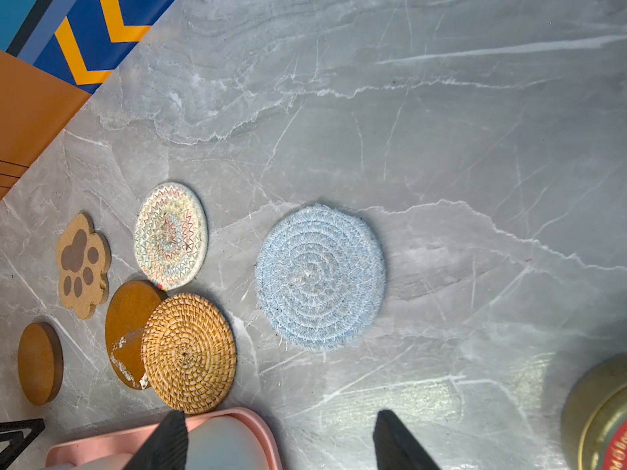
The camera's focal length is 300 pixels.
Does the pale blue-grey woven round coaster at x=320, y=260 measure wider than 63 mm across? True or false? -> True
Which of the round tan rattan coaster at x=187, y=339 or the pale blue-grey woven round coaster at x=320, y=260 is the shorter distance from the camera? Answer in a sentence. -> Pretty sure it's the pale blue-grey woven round coaster.
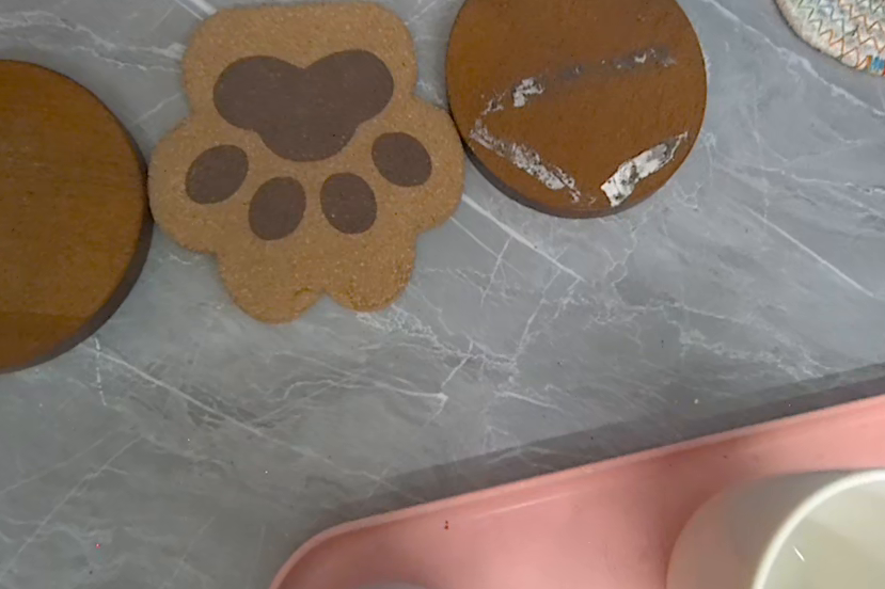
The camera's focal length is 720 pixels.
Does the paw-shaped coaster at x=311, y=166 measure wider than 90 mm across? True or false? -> True
